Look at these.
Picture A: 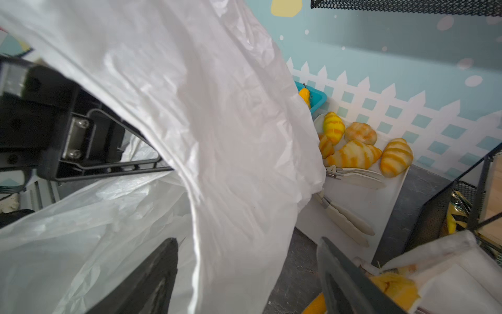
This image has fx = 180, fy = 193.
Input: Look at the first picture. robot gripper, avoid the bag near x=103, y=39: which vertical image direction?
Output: down
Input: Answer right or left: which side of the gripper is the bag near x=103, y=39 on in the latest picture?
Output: left
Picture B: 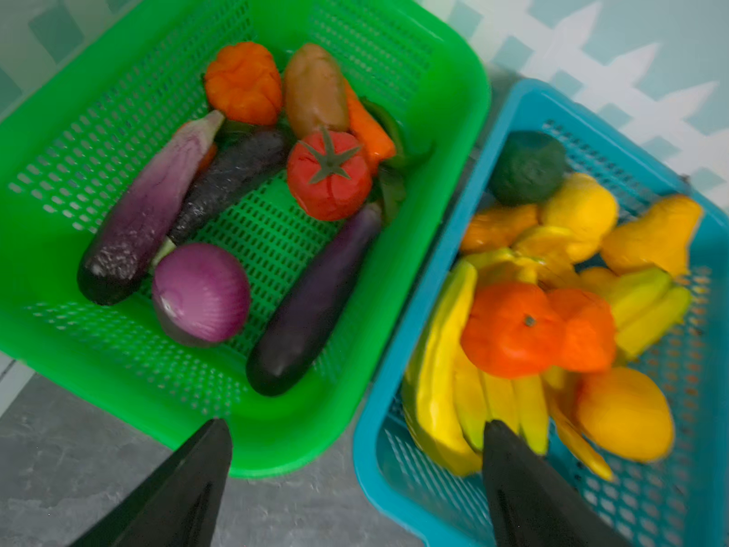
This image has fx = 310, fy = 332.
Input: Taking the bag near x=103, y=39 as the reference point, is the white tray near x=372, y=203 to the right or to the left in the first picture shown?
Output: right
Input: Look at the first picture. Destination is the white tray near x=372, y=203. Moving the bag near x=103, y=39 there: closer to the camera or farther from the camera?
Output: farther
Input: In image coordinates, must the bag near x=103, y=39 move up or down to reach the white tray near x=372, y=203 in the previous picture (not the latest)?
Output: down
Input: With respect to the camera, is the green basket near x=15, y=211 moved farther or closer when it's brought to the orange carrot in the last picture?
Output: farther
